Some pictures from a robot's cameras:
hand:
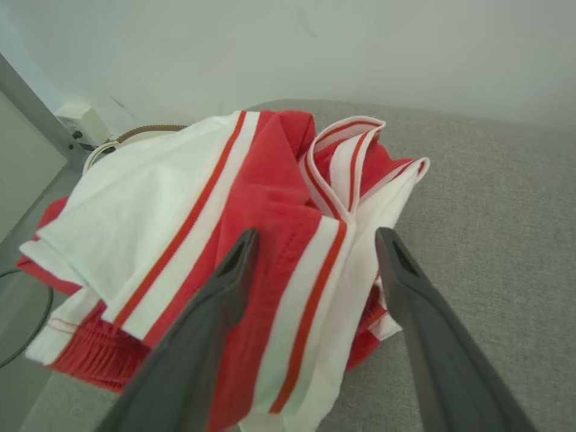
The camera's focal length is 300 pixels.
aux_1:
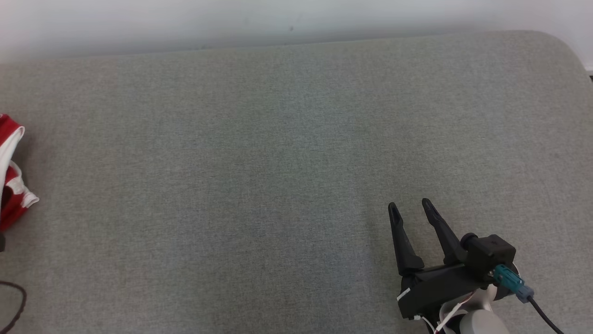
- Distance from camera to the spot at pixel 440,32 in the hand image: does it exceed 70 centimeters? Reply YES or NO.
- NO
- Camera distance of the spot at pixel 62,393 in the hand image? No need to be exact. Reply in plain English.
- Its depth is about 18 centimeters.
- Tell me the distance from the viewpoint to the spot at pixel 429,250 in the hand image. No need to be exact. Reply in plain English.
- It's about 19 centimeters away.
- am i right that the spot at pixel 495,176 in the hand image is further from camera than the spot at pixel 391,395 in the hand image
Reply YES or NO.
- YES
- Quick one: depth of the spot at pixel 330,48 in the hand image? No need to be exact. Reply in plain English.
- The camera is 37 centimeters from the spot at pixel 330,48 in the hand image.
